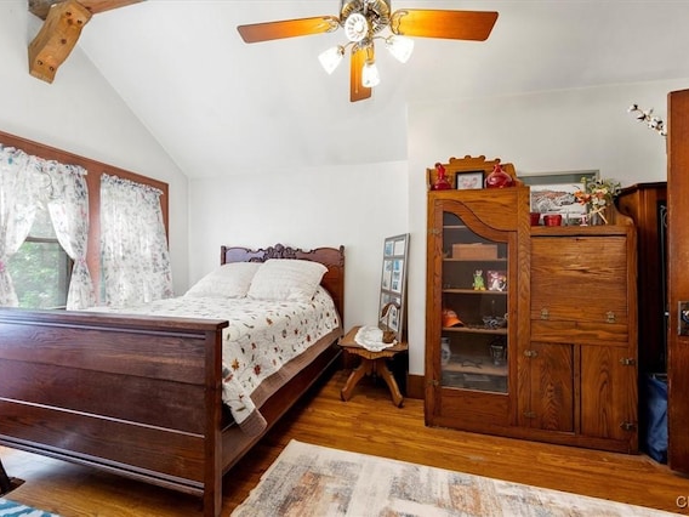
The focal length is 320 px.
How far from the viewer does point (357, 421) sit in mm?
2278

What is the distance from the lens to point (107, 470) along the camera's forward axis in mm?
1438

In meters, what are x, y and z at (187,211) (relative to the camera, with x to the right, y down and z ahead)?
(-2.00, -0.59, 4.04)

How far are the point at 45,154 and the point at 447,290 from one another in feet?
10.8

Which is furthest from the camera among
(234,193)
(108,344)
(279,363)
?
(234,193)

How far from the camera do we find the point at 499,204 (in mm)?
2183

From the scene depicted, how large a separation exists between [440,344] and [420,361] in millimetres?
509

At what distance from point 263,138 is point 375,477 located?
10.1 ft

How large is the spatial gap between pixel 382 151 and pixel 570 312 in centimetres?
211

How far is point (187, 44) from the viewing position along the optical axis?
2584 mm

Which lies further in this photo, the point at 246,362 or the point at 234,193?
the point at 234,193

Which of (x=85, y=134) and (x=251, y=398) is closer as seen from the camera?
(x=251, y=398)

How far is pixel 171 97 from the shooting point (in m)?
3.07

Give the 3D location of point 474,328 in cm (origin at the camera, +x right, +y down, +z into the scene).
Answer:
(91, 49, 228)

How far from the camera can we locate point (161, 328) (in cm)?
137

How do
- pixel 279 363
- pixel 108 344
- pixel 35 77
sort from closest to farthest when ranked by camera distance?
pixel 108 344
pixel 279 363
pixel 35 77

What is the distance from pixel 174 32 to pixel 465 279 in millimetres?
2957

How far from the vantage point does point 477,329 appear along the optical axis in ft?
7.45

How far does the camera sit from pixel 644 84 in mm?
2383

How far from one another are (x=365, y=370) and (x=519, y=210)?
1666 millimetres

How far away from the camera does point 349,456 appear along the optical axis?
1848 mm

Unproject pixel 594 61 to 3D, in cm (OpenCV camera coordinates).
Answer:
(176, -139, 230)
